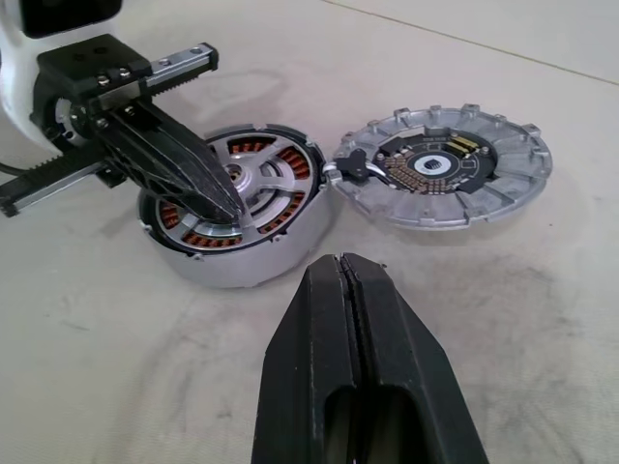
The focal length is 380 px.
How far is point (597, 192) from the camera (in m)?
0.167
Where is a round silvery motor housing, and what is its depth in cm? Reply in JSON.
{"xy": [274, 164], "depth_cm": 18.1}
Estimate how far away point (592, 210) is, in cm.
16.2
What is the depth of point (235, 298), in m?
0.163
